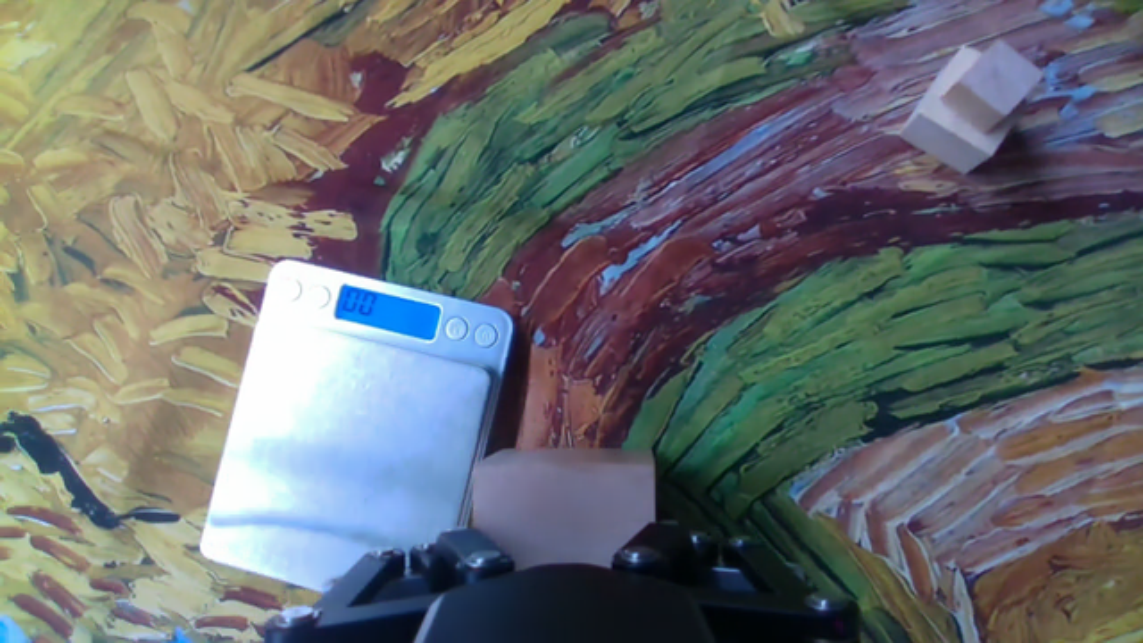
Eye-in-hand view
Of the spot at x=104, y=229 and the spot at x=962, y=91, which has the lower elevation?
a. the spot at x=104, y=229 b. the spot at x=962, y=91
a
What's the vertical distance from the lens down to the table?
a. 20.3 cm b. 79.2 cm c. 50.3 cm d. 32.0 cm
d
